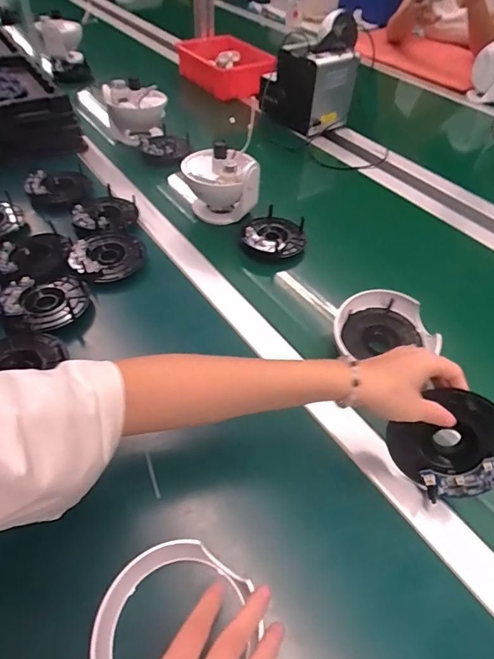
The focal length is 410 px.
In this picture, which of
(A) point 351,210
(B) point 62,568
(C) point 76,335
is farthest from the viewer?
(A) point 351,210

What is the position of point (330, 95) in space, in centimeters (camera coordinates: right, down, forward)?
(18.4, -51.2, 90.9)

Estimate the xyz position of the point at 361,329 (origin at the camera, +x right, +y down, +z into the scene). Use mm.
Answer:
(142, 0, 513)

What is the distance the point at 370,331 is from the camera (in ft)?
1.69

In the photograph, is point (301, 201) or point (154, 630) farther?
point (301, 201)

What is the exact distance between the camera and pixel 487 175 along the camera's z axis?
108.4 centimetres

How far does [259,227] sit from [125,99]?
414 millimetres

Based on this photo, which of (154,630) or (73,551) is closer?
(154,630)

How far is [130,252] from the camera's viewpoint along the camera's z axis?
0.58 meters

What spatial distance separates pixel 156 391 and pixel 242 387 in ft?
0.23

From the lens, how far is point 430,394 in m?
0.37

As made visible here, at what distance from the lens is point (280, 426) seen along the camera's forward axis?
1.371 ft

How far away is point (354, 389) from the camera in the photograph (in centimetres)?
32.6

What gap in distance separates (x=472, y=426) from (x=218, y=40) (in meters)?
1.28

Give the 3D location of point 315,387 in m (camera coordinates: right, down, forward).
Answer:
(0.056, 0.047, 0.336)

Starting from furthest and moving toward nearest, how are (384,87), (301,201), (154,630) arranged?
(384,87) > (301,201) > (154,630)

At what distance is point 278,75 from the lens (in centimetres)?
91.9

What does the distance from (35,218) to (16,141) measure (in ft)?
0.66

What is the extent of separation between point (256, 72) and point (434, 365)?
106.3 centimetres

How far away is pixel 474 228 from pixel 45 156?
799 millimetres

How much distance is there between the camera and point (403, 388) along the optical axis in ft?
1.10

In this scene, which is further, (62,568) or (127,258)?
(127,258)

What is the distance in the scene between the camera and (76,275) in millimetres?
541
